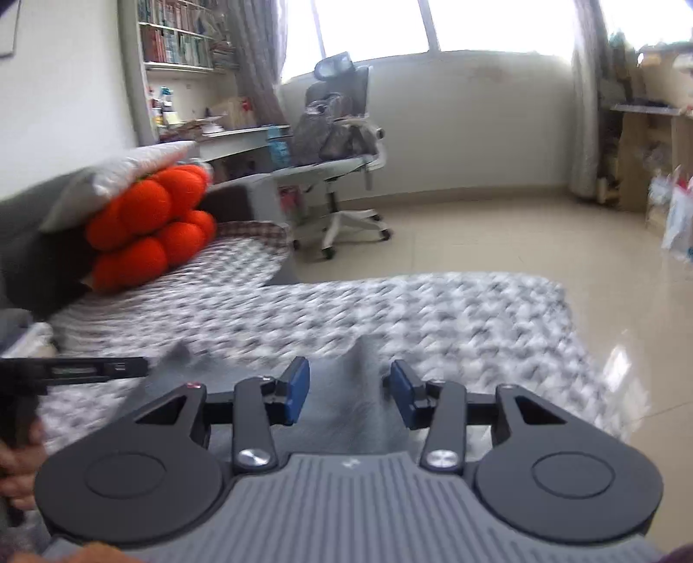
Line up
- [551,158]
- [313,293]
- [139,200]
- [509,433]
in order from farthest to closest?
[551,158] > [139,200] > [313,293] > [509,433]

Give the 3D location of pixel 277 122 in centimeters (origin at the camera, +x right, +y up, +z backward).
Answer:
(-49.1, 115.4, -200.7)

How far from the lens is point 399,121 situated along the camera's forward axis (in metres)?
2.034

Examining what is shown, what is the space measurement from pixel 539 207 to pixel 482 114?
0.747 metres

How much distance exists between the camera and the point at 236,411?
73mm

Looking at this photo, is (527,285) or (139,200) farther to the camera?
(139,200)

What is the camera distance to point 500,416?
72mm

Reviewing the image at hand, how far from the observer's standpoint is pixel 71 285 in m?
0.667

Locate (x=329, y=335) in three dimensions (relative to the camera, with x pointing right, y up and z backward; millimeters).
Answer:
(-18, -49, -328)

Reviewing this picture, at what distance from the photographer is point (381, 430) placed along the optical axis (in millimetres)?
176

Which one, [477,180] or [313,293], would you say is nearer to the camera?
[313,293]

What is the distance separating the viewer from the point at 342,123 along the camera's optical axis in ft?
4.892

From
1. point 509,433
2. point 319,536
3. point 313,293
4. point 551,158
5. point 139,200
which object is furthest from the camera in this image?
point 551,158

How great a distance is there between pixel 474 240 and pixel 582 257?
561 millimetres

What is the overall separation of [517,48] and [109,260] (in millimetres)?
2566

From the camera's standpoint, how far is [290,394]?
9.5 cm

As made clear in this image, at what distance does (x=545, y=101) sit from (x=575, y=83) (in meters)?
0.292

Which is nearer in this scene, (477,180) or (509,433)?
(509,433)

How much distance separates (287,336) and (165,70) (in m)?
1.806

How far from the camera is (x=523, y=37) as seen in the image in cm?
149.1

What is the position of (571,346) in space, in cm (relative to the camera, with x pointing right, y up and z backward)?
(21.9, -5.8, -25.6)

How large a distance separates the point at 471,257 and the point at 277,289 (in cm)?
114.8

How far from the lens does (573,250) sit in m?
1.242
